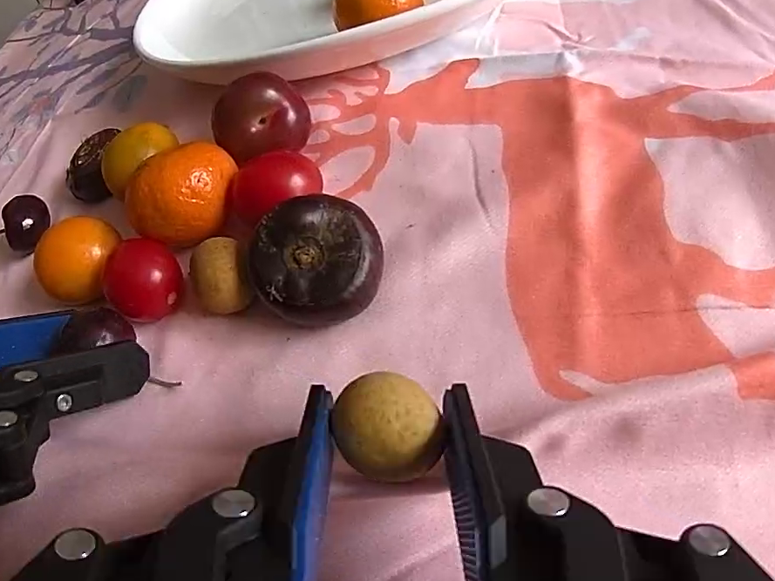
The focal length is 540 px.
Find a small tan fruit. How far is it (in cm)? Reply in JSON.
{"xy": [387, 427], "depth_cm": 10.7}
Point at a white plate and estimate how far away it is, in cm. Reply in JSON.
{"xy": [247, 6], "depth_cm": 31.2}
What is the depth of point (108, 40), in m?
0.37
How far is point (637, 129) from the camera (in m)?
0.18
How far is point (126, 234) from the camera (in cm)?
21.5
